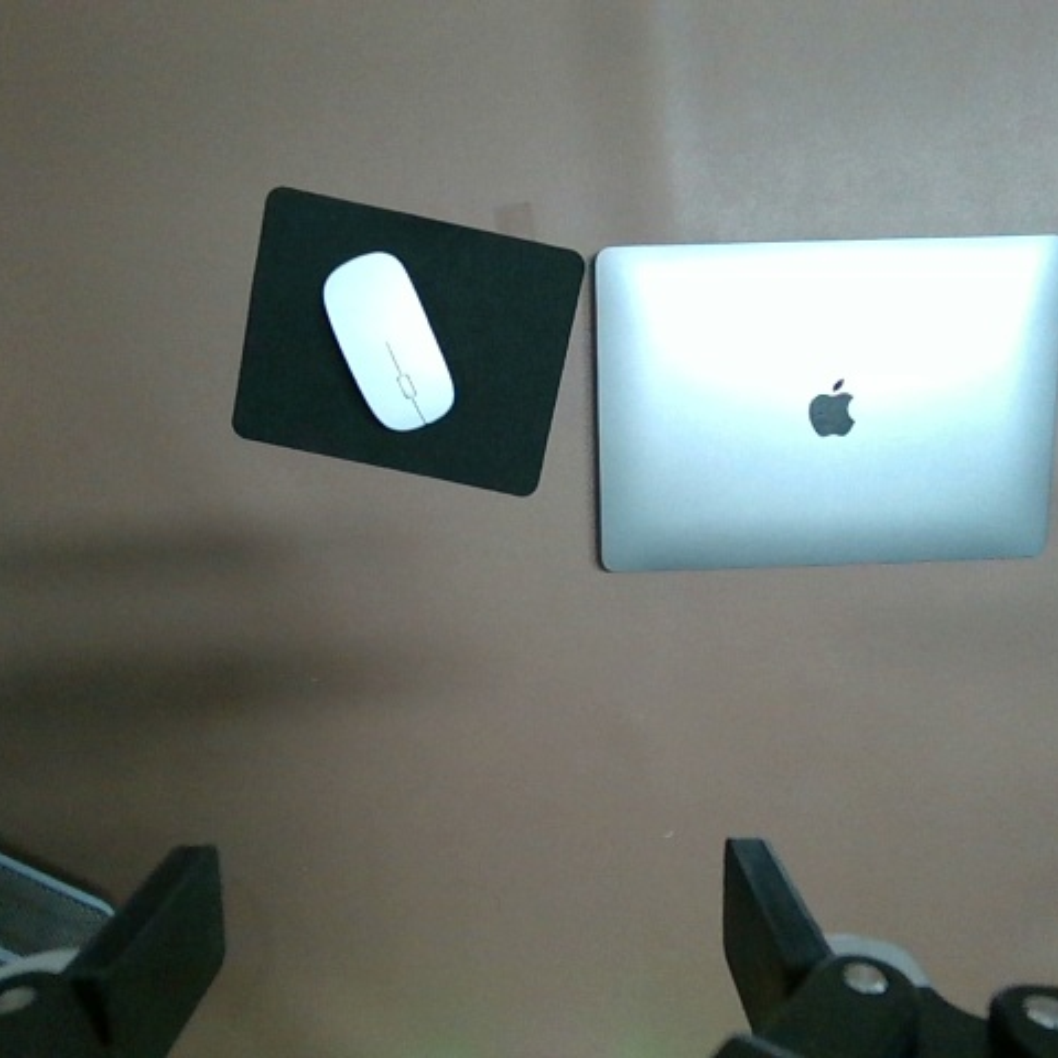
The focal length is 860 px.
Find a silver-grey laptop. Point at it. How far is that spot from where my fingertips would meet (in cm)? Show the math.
Where the fingertips would meet: at (477, 861), depth: about 16.4 cm
Silver-grey laptop: at (816, 402), depth: about 55.5 cm
Forward = object depth - fingertip depth = 55.5 - 16.4 = 39.1 cm
Right of the fingertips: about 19.6 cm
Down from the fingertips: about -15.1 cm
Straight-line distance = sqrt(forward^2 + right^2 + down^2) = sqrt(39.1^2 + 19.6^2 + (-15.1)^2) = 46.3 cm
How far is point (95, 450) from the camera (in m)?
0.566
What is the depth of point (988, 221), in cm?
54.1
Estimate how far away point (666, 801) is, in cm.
61.6
